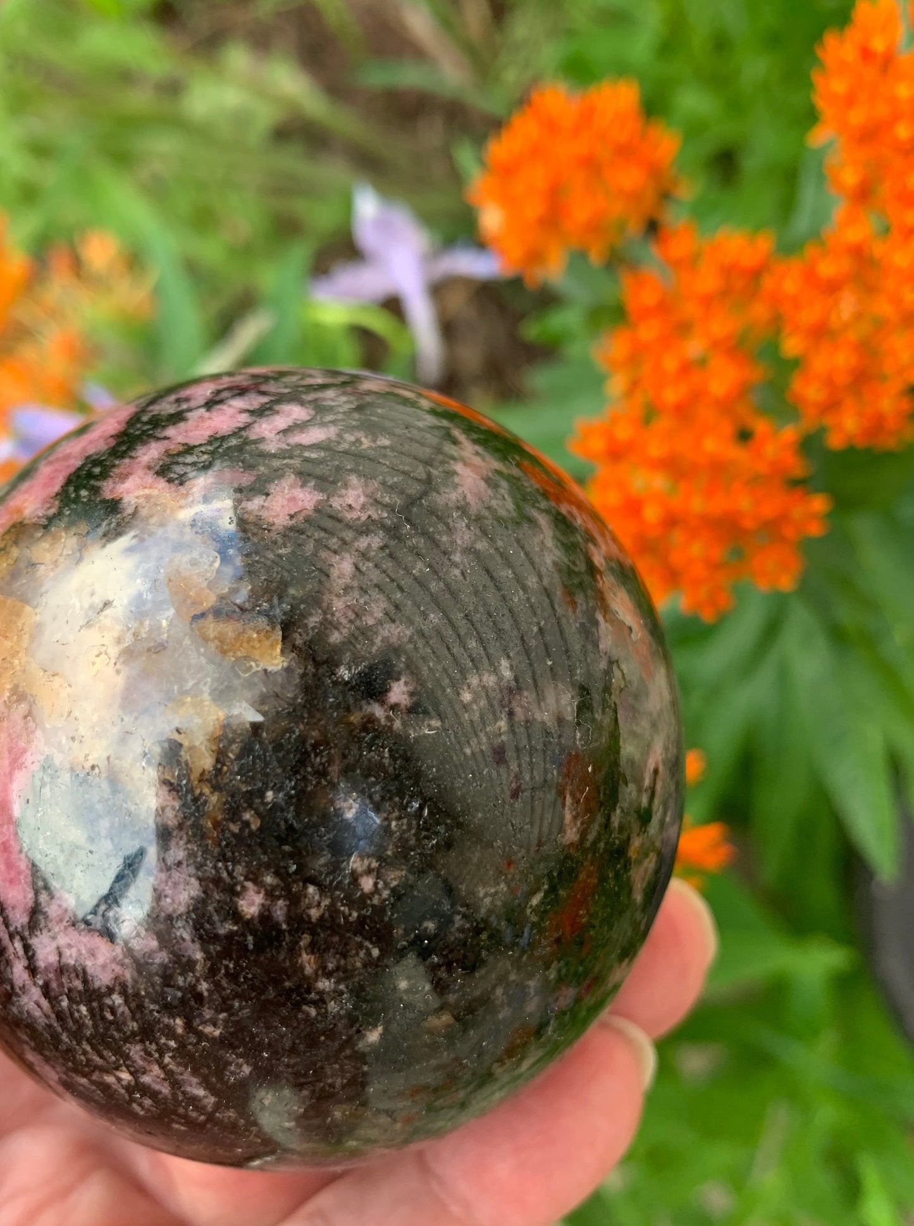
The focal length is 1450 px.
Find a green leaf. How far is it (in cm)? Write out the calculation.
Pixel: (844, 747)
Opposite edges: (796, 600), (891, 877)
Apparent size = sqrt((891 - 796)^2 + (877 - 600)^2) = 293 px
Physical size: about 4.4 cm
Depth = focal length * physical size / apparent size = 1450 * 4.4 / 293 = 21.8 cm
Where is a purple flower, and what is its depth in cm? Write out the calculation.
Pixel: (402, 272)
Opposite edges: (353, 194), (444, 363)
Apparent size = sqrt((444 - 353)^2 + (363 - 194)^2) = 192 px
Physical size: about 4.0 cm
Depth = focal length * physical size / apparent size = 1450 * 4.0 / 192 = 30.2 cm
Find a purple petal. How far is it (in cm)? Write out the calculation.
Pixel: (354, 283)
Opposite edges: (309, 287), (395, 282)
Apparent size = sqrt((395 - 309)^2 + (287 - 282)^2) = 86 px
Physical size: about 1.8 cm
Depth = focal length * physical size / apparent size = 1450 * 1.8 / 86 = 30.3 cm
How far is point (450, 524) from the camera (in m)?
0.148
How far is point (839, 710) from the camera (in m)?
0.222
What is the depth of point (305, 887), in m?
0.139
